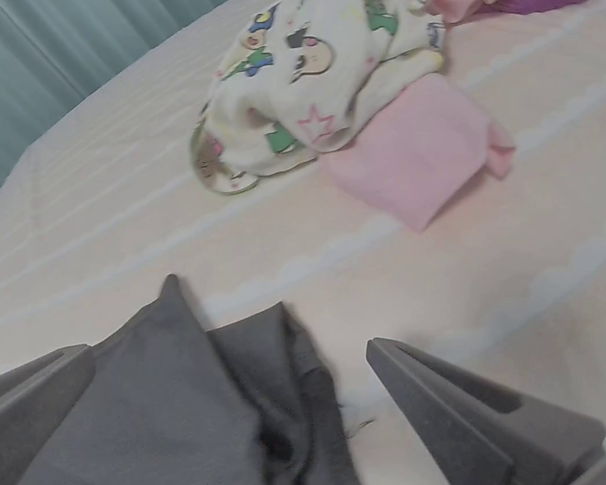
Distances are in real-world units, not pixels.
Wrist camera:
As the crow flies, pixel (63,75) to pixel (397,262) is 163 cm.
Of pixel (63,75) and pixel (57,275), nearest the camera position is pixel (57,275).
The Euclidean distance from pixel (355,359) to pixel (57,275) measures 33 cm.
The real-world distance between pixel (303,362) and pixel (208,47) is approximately 62 cm.
